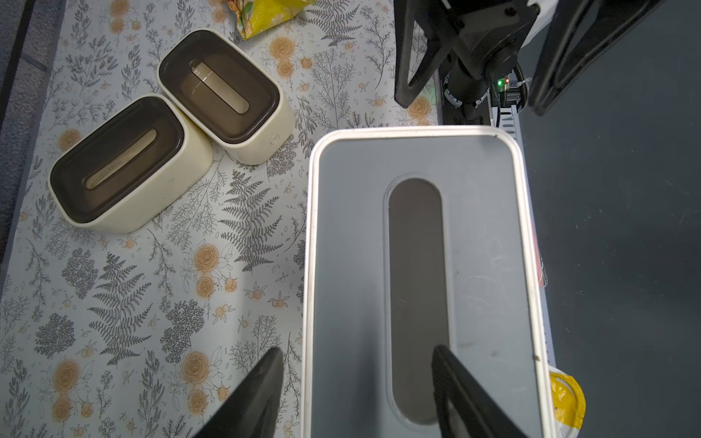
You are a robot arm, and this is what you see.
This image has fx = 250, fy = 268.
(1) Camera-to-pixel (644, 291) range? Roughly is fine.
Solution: around 34 cm
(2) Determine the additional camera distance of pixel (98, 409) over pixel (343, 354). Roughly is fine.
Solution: around 22 cm
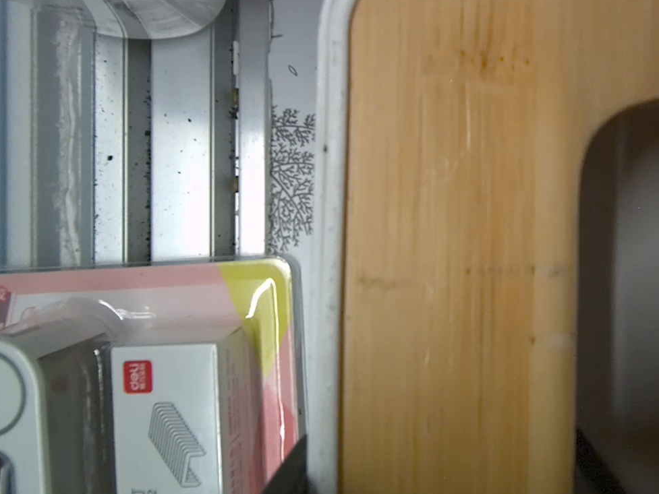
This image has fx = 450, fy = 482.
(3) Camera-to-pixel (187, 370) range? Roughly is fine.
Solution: around 14 cm
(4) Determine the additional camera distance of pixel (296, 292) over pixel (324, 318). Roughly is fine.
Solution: around 7 cm
